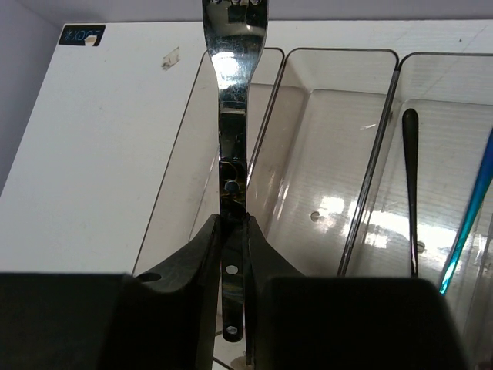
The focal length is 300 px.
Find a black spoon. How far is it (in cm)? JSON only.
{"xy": [410, 119], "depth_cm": 23.1}
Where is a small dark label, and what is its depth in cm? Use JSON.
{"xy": [86, 35], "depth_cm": 45.9}
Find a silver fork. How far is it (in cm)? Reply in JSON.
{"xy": [235, 23], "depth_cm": 10.9}
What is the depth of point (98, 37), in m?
0.445
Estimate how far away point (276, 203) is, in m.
0.269
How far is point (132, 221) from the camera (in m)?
0.342
